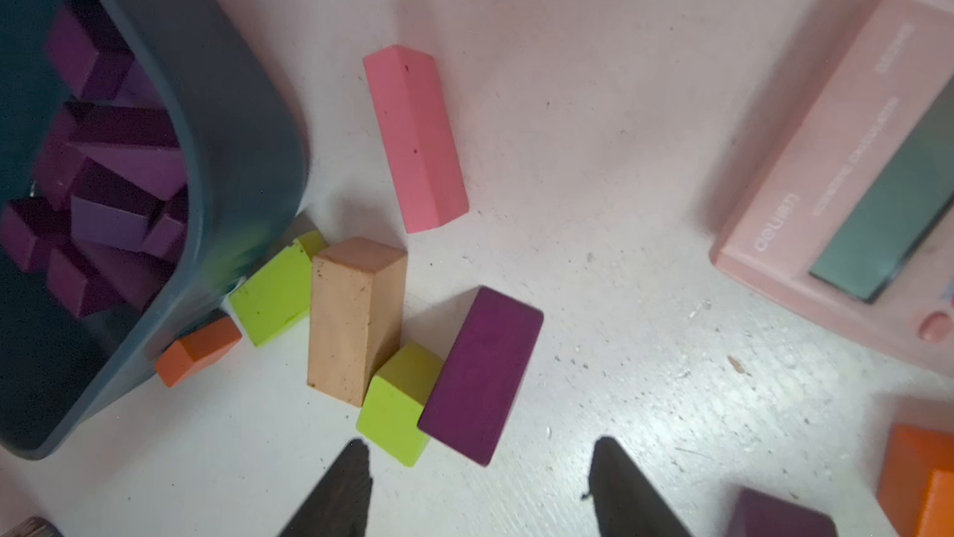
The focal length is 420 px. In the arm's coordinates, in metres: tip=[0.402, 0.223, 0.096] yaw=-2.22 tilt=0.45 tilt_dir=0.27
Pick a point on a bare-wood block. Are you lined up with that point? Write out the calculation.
Bare-wood block: pixel (360, 269)
Going straight down, the gripper lands at: (555, 315)
Gap right in the picture ≈ -0.072 m
Gap up in the picture ≈ 0.019 m
Picture right, in the arm's axes = (cos(yaw), sin(yaw)) = (cos(-2.22), sin(-2.22)) = (-0.605, -0.797)
Picture up, in the arm's axes = (-sin(yaw), cos(yaw)) = (0.797, -0.605)
Move = gap right * picture right + gap up * picture up = -0.072 * (-0.605, -0.797) + 0.019 * (0.797, -0.605) = (0.059, 0.046) m
Target = tip + move = (0.402, 0.223) + (0.059, 0.046) = (0.461, 0.269) m
Length of the move = sqrt(0.059^2 + 0.046^2) = 0.075 m
Lined up (within 0.02 m)? 0.075 >= 0.02, so no
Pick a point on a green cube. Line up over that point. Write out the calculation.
Green cube: pixel (402, 383)
Going straight down, the gripper lands at: (555, 315)
Gap right in the picture ≈ -0.058 m
Gap up in the picture ≈ -0.026 m
Picture right, in the arm's axes = (cos(yaw), sin(yaw)) = (cos(-2.22), sin(-2.22)) = (-0.605, -0.797)
Picture up, in the arm's axes = (-sin(yaw), cos(yaw)) = (0.797, -0.605)
Move = gap right * picture right + gap up * picture up = -0.058 * (-0.605, -0.797) + (-0.026) * (0.797, -0.605) = (0.014, 0.062) m
Target = tip + move = (0.402, 0.223) + (0.014, 0.062) = (0.416, 0.285) m
Length of the move = sqrt(0.014^2 + 0.062^2) = 0.064 m
Already lined up (within 0.02 m)? 0.064 >= 0.02, so no
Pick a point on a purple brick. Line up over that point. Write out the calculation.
Purple brick: pixel (476, 388)
Going straight down, the gripper lands at: (555, 315)
Gap right in the picture ≈ -0.023 m
Gap up in the picture ≈ -0.019 m
Picture right, in the arm's axes = (cos(yaw), sin(yaw)) = (cos(-2.22), sin(-2.22)) = (-0.605, -0.797)
Picture up, in the arm's axes = (-sin(yaw), cos(yaw)) = (0.797, -0.605)
Move = gap right * picture right + gap up * picture up = -0.023 * (-0.605, -0.797) + (-0.019) * (0.797, -0.605) = (-0.001, 0.030) m
Target = tip + move = (0.402, 0.223) + (-0.001, 0.030) = (0.401, 0.253) m
Length of the move = sqrt((-0.001)^2 + 0.030^2) = 0.030 m
Already lined up (within 0.02 m)? 0.030 >= 0.02, so no
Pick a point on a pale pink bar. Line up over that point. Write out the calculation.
Pale pink bar: pixel (402, 70)
Going straight down, the gripper lands at: (555, 315)
Gap right in the picture ≈ -0.049 m
Gap up in the picture ≈ 0.088 m
Picture right, in the arm's axes = (cos(yaw), sin(yaw)) = (cos(-2.22), sin(-2.22)) = (-0.605, -0.797)
Picture up, in the arm's axes = (-sin(yaw), cos(yaw)) = (0.797, -0.605)
Move = gap right * picture right + gap up * picture up = -0.049 * (-0.605, -0.797) + 0.088 * (0.797, -0.605) = (0.100, -0.014) m
Target = tip + move = (0.402, 0.223) + (0.100, -0.014) = (0.502, 0.209) m
Length of the move = sqrt(0.100^2 + (-0.014)^2) = 0.101 m
Already lined up (within 0.02 m)? 0.101 >= 0.02, so no
